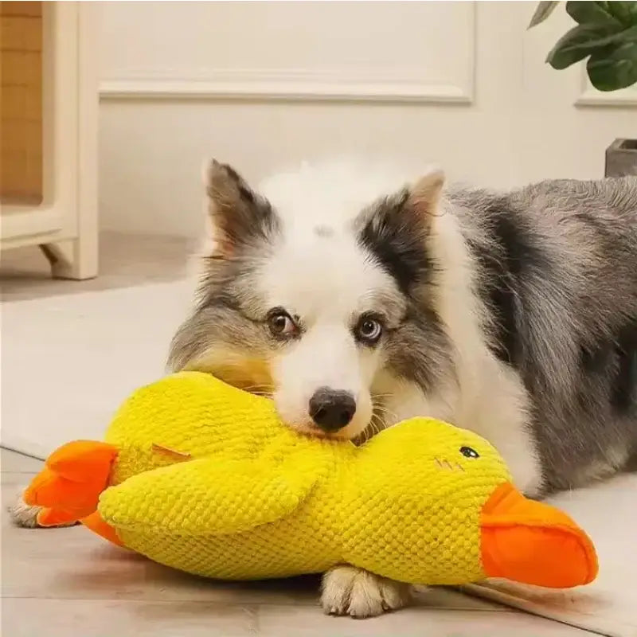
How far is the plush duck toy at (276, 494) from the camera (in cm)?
136.6
